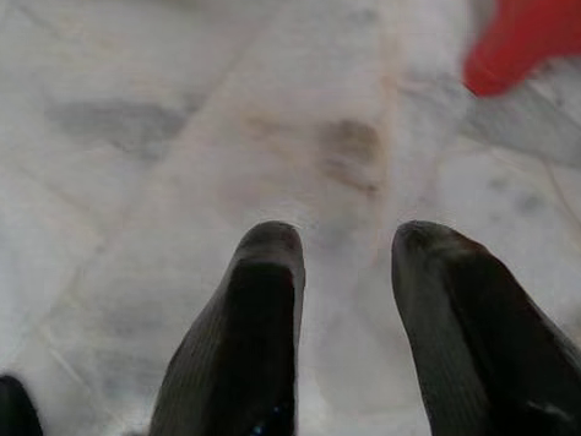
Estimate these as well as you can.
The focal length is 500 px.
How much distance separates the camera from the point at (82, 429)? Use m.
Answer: I'd say 0.629 m.
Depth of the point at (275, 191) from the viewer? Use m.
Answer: About 0.684 m from the camera.
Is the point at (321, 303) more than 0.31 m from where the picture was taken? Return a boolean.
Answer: True
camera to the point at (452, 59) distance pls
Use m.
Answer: The point at (452, 59) sits about 0.725 m away.
